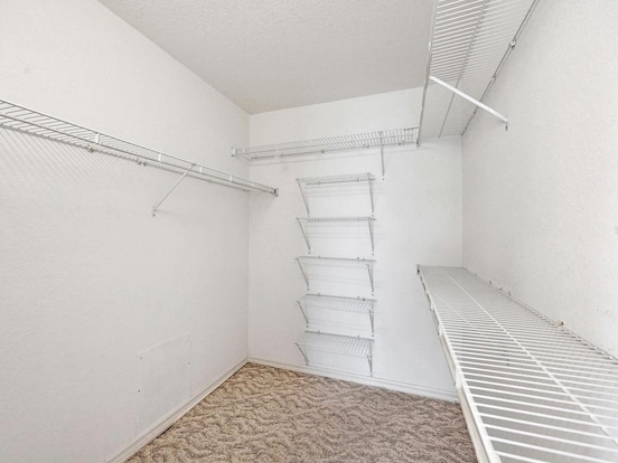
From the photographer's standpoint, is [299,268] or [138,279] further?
[299,268]

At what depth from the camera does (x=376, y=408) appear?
82.5 inches

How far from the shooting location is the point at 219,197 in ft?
7.75

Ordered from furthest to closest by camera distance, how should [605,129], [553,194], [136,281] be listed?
[136,281] → [553,194] → [605,129]

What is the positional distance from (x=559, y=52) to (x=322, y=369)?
8.30 ft

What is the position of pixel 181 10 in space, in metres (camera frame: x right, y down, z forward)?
(-0.70, -1.20, 1.50)

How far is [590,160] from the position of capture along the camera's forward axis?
0.72m

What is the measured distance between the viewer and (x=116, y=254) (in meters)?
1.52

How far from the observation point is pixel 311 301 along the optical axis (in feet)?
8.61

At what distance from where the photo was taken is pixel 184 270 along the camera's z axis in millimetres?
1980

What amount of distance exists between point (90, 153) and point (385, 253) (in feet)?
6.97

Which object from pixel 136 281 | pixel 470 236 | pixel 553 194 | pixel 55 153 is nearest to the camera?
pixel 553 194

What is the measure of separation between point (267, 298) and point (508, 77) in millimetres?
2366

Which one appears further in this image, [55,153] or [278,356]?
[278,356]

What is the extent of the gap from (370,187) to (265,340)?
174 centimetres

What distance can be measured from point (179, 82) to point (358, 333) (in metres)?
2.43

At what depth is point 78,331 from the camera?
1332 mm

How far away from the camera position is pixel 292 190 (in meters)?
2.69

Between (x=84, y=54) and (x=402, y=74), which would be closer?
(x=84, y=54)

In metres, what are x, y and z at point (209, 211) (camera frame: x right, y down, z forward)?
(-0.81, -0.16, 2.25)

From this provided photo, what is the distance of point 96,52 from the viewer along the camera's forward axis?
143cm

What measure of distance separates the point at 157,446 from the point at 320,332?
1.42m

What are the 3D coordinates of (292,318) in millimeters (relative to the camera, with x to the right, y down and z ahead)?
(-164, 821, 2670)
